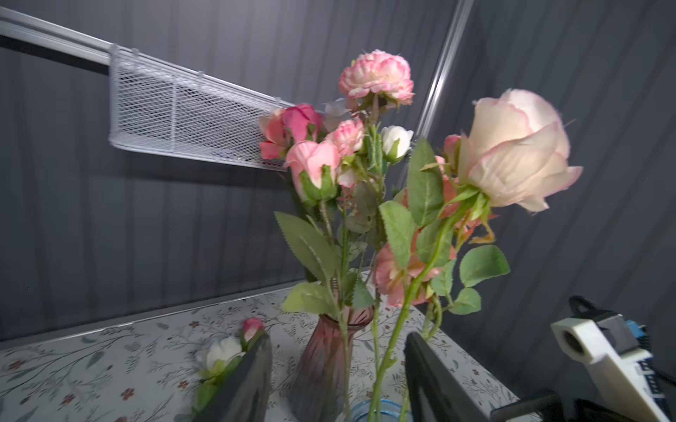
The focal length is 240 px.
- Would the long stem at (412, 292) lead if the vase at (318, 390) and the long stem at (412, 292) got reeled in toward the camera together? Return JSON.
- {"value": "yes"}
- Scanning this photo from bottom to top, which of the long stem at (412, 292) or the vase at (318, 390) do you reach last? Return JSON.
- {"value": "the long stem"}
